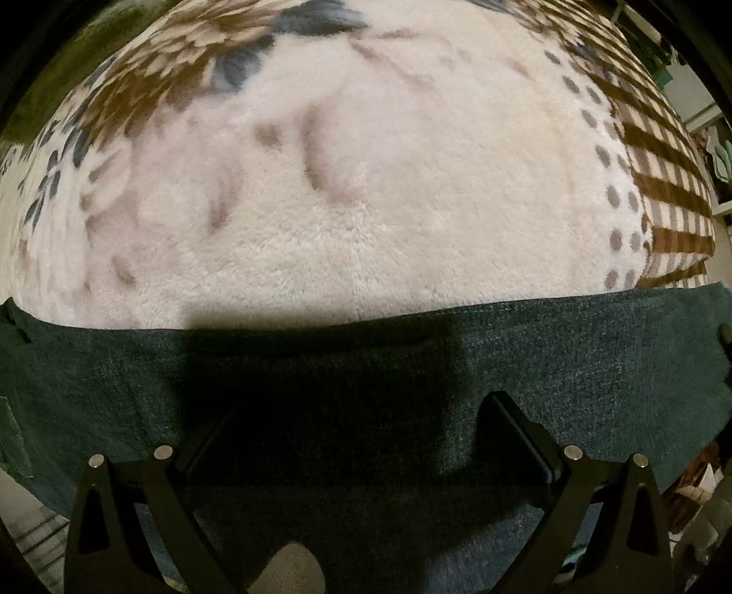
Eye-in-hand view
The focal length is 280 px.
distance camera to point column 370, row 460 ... 0.089 metres
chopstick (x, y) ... Not in this picture
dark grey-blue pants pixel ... column 549, row 365
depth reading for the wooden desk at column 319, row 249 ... No wooden desk in this image
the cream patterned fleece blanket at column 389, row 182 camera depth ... 0.079 metres
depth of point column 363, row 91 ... 0.073 metres
